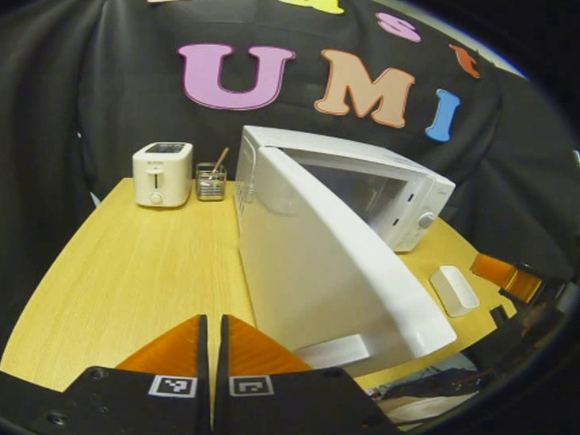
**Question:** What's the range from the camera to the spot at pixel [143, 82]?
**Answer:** 21.8 inches from the camera.

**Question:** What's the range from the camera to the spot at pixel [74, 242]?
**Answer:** 14.5 inches from the camera.

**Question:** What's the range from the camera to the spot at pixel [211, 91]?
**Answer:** 24.9 inches from the camera.

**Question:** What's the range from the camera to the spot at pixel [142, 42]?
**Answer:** 18.8 inches from the camera.

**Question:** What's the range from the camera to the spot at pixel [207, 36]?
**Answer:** 20.6 inches from the camera.

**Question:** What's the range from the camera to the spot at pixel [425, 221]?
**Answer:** 20.0 inches from the camera.

